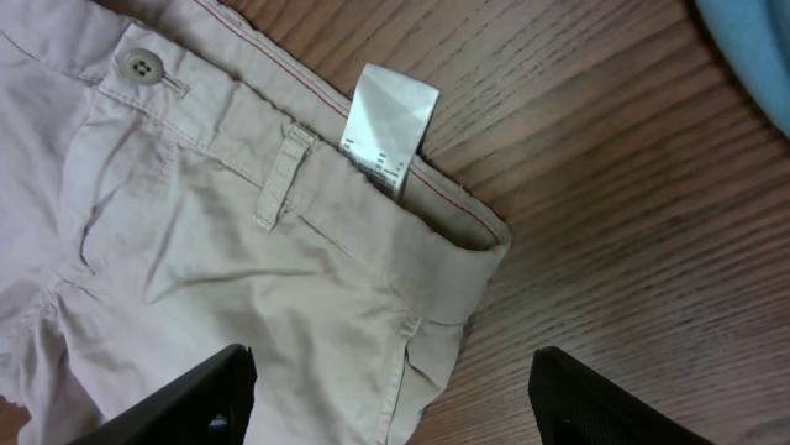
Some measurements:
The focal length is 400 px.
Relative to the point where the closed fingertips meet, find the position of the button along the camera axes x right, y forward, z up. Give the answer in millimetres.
(-120, 96, 111)

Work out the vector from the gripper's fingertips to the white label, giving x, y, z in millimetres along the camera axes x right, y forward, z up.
(1, 85, 87)

